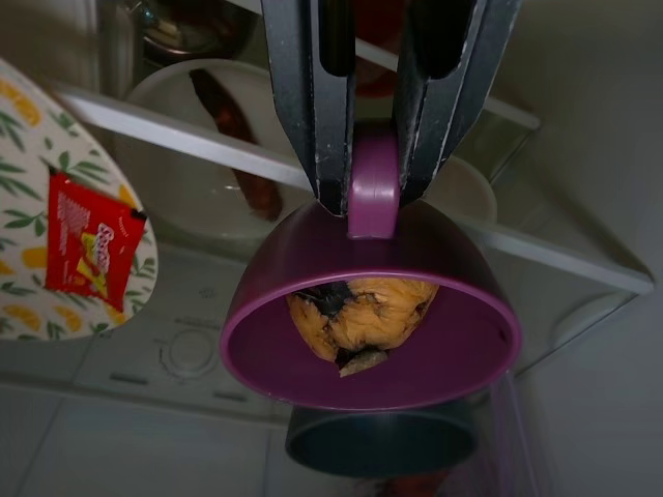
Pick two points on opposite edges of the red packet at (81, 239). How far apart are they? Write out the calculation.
True span ≈ 4.0 cm
Endpoints: (48, 231), (133, 253)
Span in pixels = √((133 - 48)² + (253 - 231)²) = 88 px
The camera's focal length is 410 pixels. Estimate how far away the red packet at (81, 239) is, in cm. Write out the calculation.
Distance from the camera = focal length × true span / span in pixels = 410 × 4.0 / 88 = 18.6 cm
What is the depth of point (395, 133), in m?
0.089
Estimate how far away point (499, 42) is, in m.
0.063
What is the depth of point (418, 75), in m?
0.070
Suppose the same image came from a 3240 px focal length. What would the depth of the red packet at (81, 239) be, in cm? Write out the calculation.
Distance from the camera = focal length × true span / span in pixels = 3240 × 4.0 / 88 = 147.3 cm
